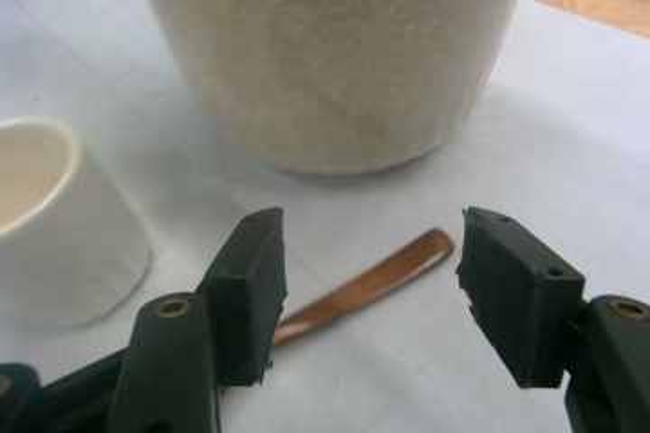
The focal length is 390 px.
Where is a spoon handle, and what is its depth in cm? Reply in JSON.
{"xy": [381, 275], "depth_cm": 17.8}
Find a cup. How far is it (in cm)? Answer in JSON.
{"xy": [37, 217], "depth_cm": 12.5}
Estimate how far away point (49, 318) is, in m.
0.161
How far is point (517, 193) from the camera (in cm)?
20.5
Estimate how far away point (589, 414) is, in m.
0.064
